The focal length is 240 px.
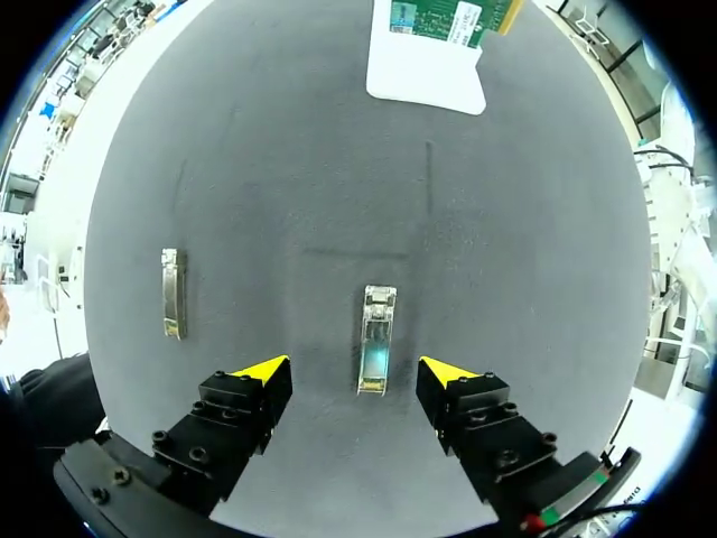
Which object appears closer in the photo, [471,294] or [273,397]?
[273,397]

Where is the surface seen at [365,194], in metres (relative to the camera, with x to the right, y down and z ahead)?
(0.003, -0.041, 0.120)

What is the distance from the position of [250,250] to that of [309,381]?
0.079 m

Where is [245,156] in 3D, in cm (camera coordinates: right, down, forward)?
(-7.1, -7.2, 12.1)

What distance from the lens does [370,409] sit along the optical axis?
11.7 centimetres

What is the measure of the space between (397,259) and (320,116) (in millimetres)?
99

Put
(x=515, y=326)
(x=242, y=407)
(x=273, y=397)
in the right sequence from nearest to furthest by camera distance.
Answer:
(x=242, y=407) → (x=273, y=397) → (x=515, y=326)

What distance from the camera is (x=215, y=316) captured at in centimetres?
12.0

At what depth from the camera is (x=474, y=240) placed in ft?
0.387

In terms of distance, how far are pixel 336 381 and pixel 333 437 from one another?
0.041 metres

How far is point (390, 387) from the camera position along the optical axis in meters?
0.118

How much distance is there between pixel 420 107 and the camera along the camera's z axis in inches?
4.71

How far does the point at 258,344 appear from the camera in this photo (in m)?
0.119

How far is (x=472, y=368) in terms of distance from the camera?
117 millimetres

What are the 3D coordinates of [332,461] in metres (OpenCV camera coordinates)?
(-0.018, 0.122, 0.116)

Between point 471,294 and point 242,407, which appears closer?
point 242,407

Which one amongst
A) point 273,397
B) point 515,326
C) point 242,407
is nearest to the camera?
point 242,407

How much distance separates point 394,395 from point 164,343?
16.1 centimetres

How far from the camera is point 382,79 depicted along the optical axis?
0.115 m

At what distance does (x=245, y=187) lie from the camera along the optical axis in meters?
0.121

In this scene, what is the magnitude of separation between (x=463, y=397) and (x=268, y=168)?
0.145 meters

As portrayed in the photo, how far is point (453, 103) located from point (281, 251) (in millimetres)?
142

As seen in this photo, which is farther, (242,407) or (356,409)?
(356,409)
